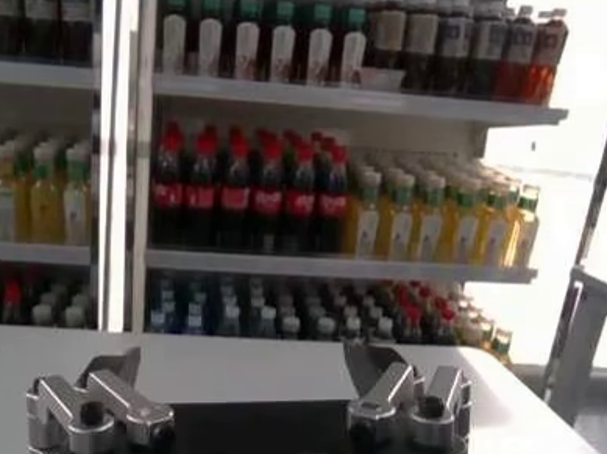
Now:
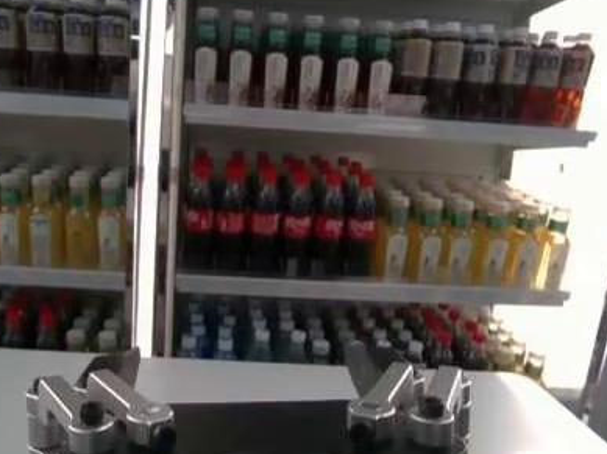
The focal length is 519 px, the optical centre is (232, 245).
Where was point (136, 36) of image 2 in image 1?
[100, 2]
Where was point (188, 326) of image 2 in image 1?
[157, 303]
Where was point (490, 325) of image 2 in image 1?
[460, 302]
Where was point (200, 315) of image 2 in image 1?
[170, 292]
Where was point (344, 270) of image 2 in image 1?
[315, 246]
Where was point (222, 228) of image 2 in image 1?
[191, 203]
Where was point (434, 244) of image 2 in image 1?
[405, 220]
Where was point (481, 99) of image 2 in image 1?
[455, 74]
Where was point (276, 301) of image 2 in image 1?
[248, 278]
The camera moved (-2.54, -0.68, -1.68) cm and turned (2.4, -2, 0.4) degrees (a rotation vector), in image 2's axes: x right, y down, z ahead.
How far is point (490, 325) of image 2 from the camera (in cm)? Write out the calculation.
Match in image 1: (460, 302)
Lens distortion: small
With the camera's turn undone = (460, 302) rotated by (-2.4, 2, -0.4) degrees = (484, 324)
Parallax in x = 484 - 490 = -6 px, too small to triangulate
Depth ~ 133.2 cm
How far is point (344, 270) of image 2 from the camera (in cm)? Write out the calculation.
Match in image 1: (315, 246)
Lens distortion: small
With the camera's turn undone = (315, 246) rotated by (-2.4, 2, -0.4) degrees = (334, 267)
Parallax in x = 334 - 344 = -10 px
Pixels from centre = 334 - 232 = 102 px
Depth = (focal length * move right - pixels from centre * move ahead) / parallax = (519 * (-2.54) - 102 * (-1.68)) / (-10) = (-1318.26 - (-171.36)) / (-10) = -1146.9 / (-10) = 114.7 cm
